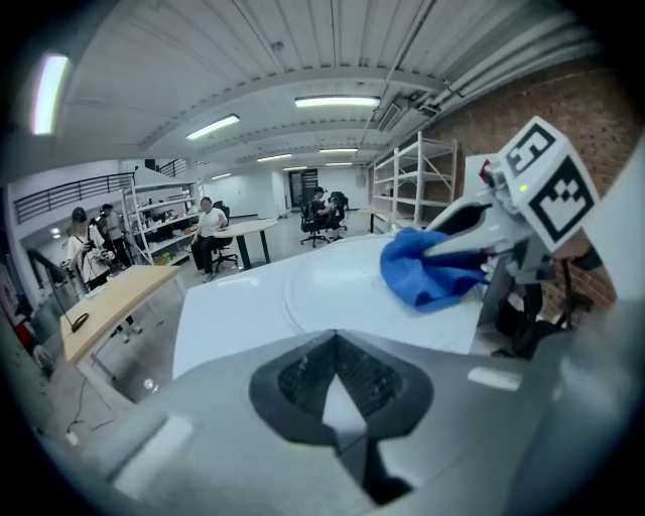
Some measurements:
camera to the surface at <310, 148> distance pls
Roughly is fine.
approx. 450 centimeters
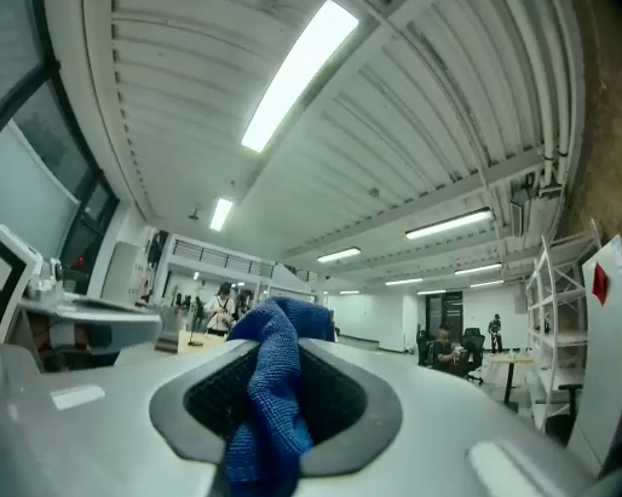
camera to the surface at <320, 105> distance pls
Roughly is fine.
approx. 114 centimeters
